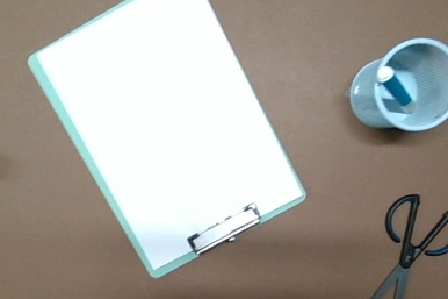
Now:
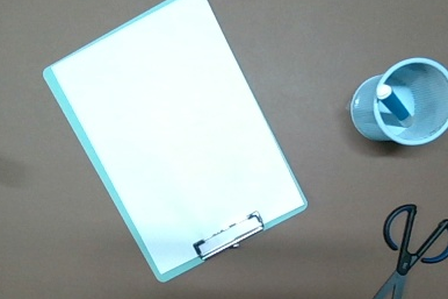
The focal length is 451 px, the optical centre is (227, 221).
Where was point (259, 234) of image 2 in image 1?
[256, 227]
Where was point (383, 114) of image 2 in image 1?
[385, 100]
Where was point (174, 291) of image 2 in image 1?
[168, 287]
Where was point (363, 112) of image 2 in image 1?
[364, 97]
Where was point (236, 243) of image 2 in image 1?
[231, 237]
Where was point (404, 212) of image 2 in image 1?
[407, 202]
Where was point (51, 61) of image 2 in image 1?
[37, 47]
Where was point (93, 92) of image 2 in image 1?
[81, 80]
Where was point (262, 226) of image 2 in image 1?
[259, 218]
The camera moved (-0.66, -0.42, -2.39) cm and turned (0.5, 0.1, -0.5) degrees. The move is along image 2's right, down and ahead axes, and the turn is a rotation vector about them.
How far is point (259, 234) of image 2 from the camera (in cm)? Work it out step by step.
Match in image 1: (256, 227)
Lens distortion: small
Without the rotation = (256, 227) rotated by (-0.5, -0.1, 0.5) degrees = (255, 231)
Disparity in x = 255 − 259 = -4 px, too small to triangulate
Depth ≈ 59.0 cm
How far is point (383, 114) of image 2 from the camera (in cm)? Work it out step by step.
Match in image 1: (385, 100)
Lens distortion: small
Without the rotation = (385, 100) rotated by (-0.5, -0.1, 0.5) degrees = (385, 106)
Disparity in y = 106 − 114 = -8 px, too small to triangulate
Depth ≈ 55.8 cm
